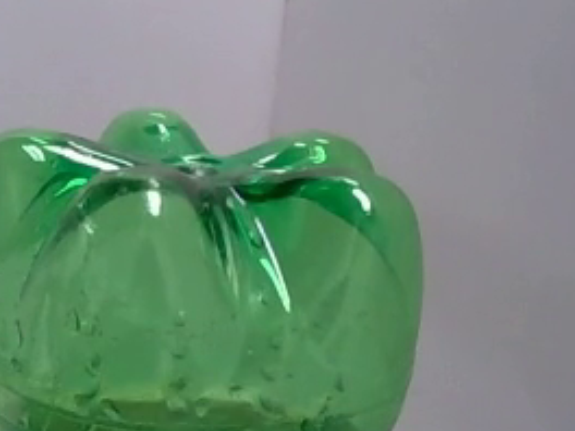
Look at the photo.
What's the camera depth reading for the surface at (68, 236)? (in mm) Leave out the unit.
97
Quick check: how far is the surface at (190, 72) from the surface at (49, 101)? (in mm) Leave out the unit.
108
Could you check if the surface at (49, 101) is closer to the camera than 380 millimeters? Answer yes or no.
no
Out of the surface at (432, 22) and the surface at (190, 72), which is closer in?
surface at (432, 22)
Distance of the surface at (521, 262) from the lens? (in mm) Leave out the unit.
459
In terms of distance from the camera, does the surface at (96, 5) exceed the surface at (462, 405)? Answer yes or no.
yes
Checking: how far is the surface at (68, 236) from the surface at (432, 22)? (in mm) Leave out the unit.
458
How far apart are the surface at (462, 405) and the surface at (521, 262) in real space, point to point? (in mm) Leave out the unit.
95
